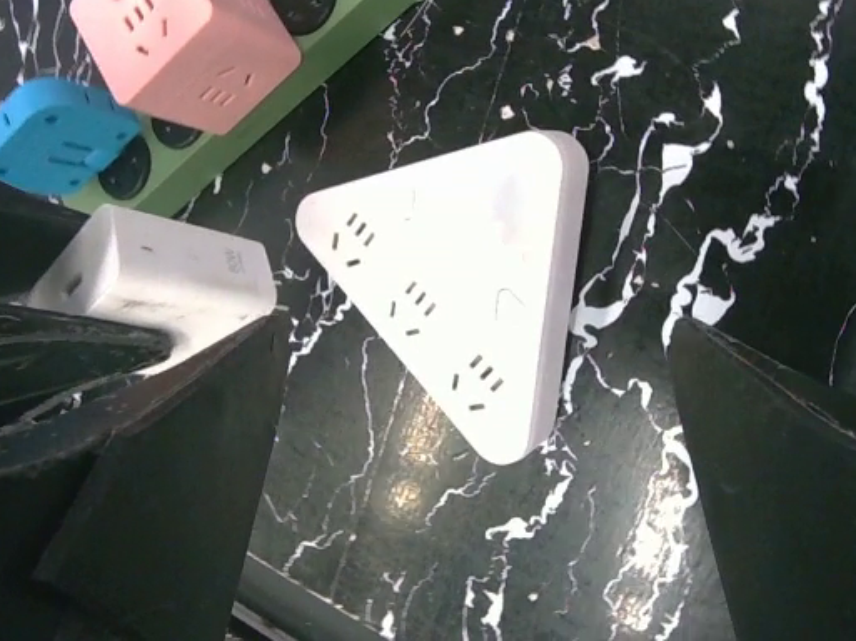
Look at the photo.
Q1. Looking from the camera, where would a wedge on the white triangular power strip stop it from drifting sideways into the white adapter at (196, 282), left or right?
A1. Left.

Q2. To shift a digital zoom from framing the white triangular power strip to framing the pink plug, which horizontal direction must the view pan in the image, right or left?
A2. Left.

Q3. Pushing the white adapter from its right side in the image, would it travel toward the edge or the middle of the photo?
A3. The edge.

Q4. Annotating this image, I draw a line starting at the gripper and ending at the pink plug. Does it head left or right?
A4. Left.

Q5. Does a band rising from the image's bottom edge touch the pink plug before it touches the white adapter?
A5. No.

